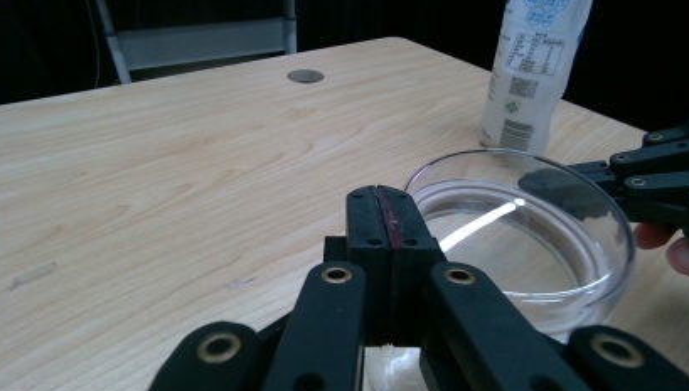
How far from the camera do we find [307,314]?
61mm

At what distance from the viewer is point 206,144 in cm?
34.5

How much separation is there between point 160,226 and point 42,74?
1.388 metres

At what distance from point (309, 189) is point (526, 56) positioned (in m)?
0.206

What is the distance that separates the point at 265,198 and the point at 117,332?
13.4cm

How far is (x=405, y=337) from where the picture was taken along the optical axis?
0.273ft

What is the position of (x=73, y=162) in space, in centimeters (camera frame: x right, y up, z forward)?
(-23.4, 2.8, 31.0)

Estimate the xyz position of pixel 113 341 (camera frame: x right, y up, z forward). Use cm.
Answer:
(-12.3, -7.8, 19.2)

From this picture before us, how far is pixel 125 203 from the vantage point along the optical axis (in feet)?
0.902

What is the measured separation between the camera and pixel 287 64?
51.7 centimetres

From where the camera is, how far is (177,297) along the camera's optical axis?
215 millimetres

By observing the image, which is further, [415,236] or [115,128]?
[115,128]

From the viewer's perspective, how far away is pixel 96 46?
1.399 metres

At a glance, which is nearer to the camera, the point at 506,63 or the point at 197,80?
the point at 506,63

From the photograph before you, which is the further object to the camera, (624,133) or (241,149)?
(624,133)

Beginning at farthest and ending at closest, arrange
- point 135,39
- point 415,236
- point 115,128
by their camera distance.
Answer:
point 135,39, point 115,128, point 415,236

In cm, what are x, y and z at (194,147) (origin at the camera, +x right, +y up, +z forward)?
(-14.0, 4.5, 34.0)

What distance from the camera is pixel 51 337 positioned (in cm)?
19.1

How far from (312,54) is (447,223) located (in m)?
0.464

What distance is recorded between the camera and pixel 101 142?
1.107ft

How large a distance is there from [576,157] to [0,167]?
0.523m

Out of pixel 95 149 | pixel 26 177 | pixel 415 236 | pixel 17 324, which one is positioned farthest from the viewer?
pixel 95 149

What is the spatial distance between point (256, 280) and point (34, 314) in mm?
122
